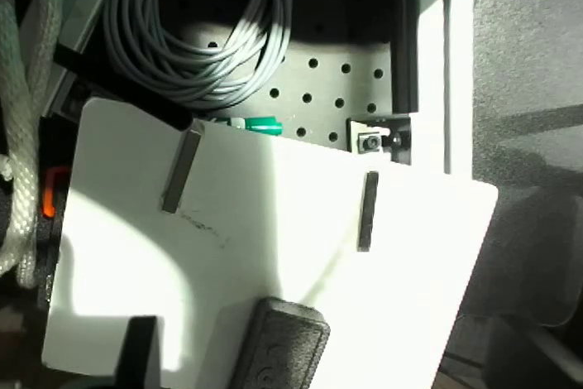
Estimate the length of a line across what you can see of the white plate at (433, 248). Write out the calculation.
Physical size: about 30.2 cm
Edge pixels: (63, 230), (459, 308)
Apparent size = sqrt((459 - 63)^2 + (308 - 230)^2) = 404 px
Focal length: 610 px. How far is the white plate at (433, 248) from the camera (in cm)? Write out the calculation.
Depth = focal length * physical size / apparent size = 610 * 30.2 / 404 = 45.6 cm
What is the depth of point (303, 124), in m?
0.47
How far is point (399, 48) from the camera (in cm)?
43.6
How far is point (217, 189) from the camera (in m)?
0.43
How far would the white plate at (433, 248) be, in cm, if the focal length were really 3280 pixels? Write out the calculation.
Depth = focal length * physical size / apparent size = 3280 * 30.2 / 404 = 245.2 cm
